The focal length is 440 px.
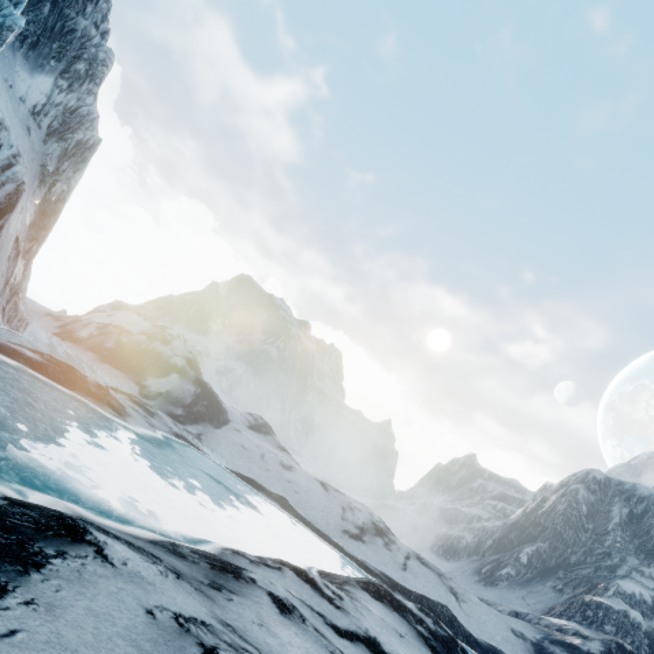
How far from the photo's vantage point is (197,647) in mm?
3602

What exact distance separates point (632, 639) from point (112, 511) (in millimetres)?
42964

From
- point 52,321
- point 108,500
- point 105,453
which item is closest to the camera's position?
point 108,500

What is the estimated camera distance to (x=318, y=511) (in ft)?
99.3

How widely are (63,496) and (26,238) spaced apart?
20020mm

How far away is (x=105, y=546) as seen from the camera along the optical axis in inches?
175

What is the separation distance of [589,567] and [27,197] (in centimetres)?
5832

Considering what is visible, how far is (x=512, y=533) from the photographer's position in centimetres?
5523

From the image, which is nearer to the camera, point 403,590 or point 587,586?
point 403,590

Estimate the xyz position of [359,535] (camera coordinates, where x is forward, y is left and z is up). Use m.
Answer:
(30.10, -2.04, -14.36)

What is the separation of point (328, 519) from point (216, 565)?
2452 cm

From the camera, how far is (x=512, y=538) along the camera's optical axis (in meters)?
54.1

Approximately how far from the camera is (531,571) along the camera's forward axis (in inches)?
1893

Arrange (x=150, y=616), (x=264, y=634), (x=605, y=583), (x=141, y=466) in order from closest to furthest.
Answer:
1. (x=150, y=616)
2. (x=264, y=634)
3. (x=141, y=466)
4. (x=605, y=583)

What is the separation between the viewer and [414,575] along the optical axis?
29.6 meters

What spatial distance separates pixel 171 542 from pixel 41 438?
174 inches

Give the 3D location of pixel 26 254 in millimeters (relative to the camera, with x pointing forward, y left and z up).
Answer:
(22583, 16674, 3975)

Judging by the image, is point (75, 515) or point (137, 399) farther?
point (137, 399)

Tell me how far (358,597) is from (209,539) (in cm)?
518

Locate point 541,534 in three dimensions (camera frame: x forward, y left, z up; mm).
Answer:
(52939, -24298, -24065)

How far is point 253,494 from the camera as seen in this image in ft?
77.8

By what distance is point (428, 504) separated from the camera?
66.9 m

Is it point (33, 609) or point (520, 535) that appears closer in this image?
point (33, 609)
